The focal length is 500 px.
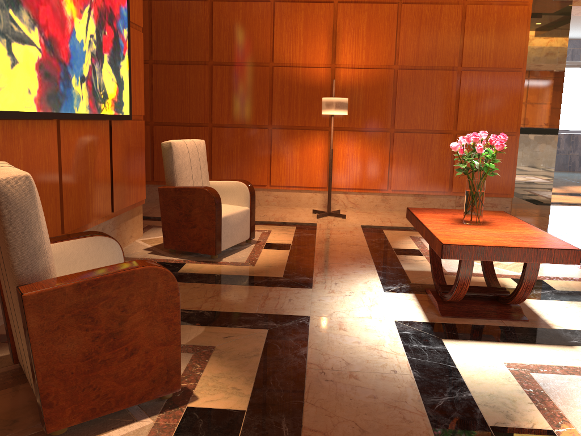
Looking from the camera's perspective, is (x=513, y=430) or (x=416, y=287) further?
(x=416, y=287)

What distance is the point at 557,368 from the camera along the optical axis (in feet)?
8.08

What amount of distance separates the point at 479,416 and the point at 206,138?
17.5 feet

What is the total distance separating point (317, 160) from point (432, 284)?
3249 millimetres

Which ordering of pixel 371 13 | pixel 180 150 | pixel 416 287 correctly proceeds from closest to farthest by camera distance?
pixel 416 287, pixel 180 150, pixel 371 13

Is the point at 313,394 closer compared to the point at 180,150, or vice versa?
the point at 313,394

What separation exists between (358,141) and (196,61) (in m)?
2.38

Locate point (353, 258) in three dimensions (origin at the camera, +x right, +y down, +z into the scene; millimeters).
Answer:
(541, 523, 4337)

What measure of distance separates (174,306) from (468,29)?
5669 millimetres

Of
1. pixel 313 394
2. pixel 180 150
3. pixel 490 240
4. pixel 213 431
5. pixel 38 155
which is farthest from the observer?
pixel 180 150

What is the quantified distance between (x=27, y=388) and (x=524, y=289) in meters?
2.59

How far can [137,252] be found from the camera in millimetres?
4327

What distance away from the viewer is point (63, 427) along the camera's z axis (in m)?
1.80

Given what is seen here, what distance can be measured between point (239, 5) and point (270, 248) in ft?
11.4

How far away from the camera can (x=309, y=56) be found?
6.48m

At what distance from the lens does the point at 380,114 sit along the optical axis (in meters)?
6.53

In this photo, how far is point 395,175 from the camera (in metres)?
6.63

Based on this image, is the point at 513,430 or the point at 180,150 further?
the point at 180,150

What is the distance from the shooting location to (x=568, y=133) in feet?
45.0

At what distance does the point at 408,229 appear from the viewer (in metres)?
5.62

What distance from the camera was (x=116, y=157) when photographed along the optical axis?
13.6ft

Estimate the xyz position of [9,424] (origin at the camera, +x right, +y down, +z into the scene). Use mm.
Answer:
(-1060, 854, 1896)

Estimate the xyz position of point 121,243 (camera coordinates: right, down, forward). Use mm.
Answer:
(-1486, 398, 4411)
